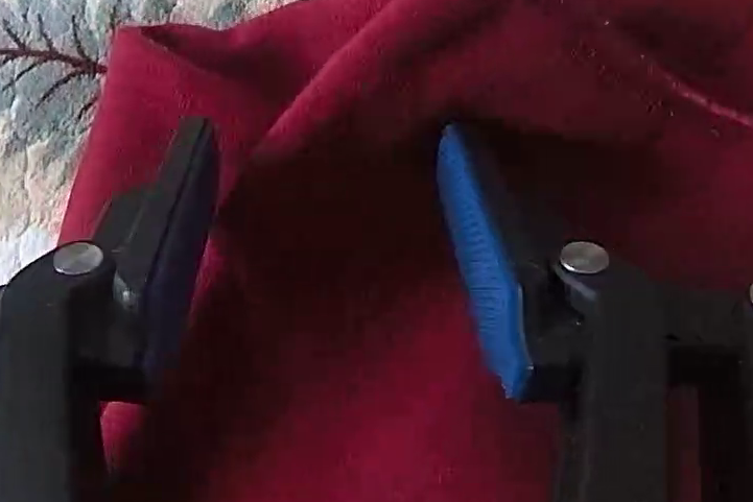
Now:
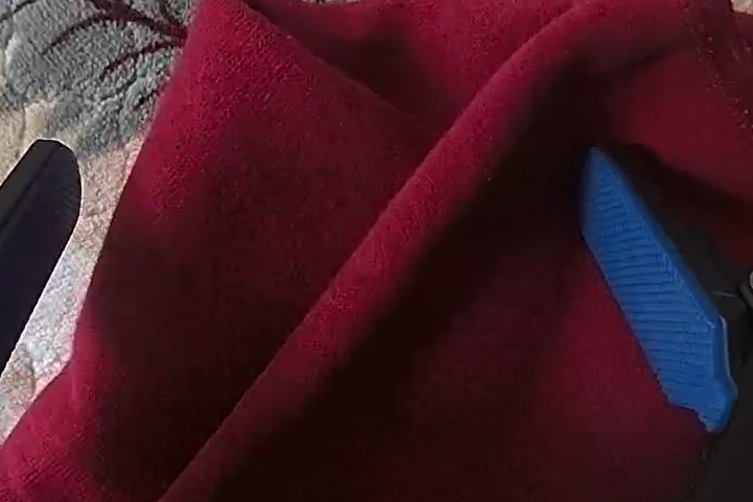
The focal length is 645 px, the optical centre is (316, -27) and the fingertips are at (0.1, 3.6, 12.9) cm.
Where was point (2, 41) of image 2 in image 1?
[8, 102]
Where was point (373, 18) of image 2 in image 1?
[252, 33]
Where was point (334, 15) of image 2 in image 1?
[223, 35]
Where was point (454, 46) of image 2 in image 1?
[313, 48]
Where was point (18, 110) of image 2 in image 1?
[21, 150]
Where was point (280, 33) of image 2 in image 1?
[175, 58]
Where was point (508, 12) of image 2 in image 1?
[353, 11]
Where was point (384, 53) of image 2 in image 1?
[261, 62]
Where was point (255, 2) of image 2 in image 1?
[159, 36]
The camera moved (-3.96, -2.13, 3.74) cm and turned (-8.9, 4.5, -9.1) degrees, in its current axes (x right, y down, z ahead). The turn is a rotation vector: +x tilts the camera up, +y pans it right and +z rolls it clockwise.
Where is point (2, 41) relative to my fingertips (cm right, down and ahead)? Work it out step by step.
Same point in image 1: (8, 102)
Lens distortion: large, but it has little effect on this depth
With the camera's turn undone = (8, 102) rotated by (8.9, -4.5, 9.1) degrees = (-61, -52)
Shift in y = -52 - 41 = -93 px
Pixels from centre = -52 - (-27) = -25 px
Depth = (focal length × move down - pixels from centre × move ahead) / shift = (645 × (-2.13) - (-25) × 3.74) / (-93) = (-1373.85 - (-93.5)) / (-93) = -1280.35 / (-93) = 13.8 cm
Right of the camera ≈ -7.4 cm
Down from the camera ≈ 1.6 cm
Offset = (right, down, depth) - fingertips = (-7.4, 1.6, 13.8) - (0.1, 3.6, 12.9) = (-7.5, -2.0, 0.9) cm
Between the fingers? no
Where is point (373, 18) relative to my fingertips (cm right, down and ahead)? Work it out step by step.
Same point in image 1: (252, 33)
Lens distortion: small
With the camera's turn undone = (252, 33) rotated by (8.9, -4.5, 9.1) degrees = (200, -82)
Shift in x = 200 - 373 = -173 px
Pixels from centre = 200 - 316 = -116 px
Depth = (focal length × move right - pixels from centre × move ahead) / shift = (645 × (-3.96) - (-116) × 3.74) / (-173) = (-2554.2 - (-433.84)) / (-173) = -2120.36 / (-173) = 12.3 cm
Right of the camera = (x - centre x) × depth / focal length = (373 - 316) × 12.3 / 645 = 1.1 cm
Down from the camera = (y - centre y) × depth / focal length = (18 - (-27)) × 12.3 / 645 = 0.9 cm
Offset = (right, down, depth) - fingertips = (1.1, 0.9, 12.3) - (0.1, 3.6, 12.9) = (1.0, -2.7, -0.6) cm
Between the fingers? no
